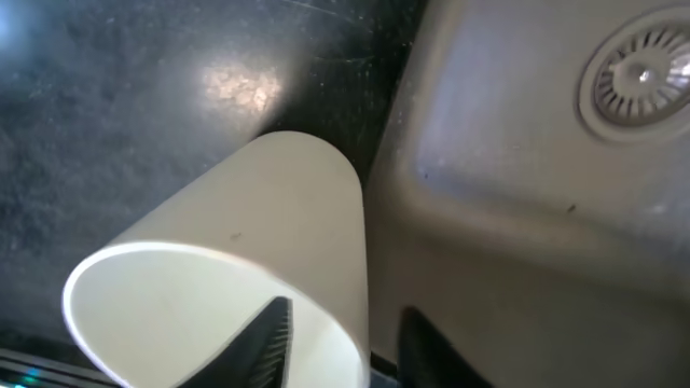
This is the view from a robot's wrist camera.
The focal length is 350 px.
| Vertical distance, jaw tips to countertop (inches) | 3 |
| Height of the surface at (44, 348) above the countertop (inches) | 0 |
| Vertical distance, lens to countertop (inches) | 5 |
